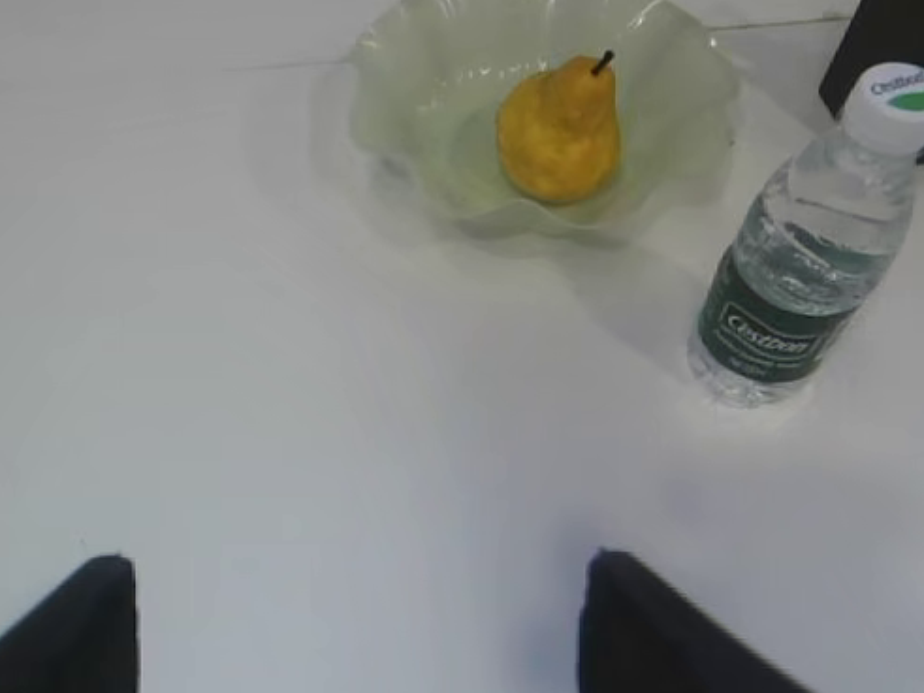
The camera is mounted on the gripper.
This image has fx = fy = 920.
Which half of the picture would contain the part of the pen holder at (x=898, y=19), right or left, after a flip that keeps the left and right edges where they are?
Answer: Right.
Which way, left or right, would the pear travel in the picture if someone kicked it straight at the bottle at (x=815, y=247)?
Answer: Right.
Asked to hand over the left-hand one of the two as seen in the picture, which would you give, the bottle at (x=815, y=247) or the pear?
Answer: The pear.
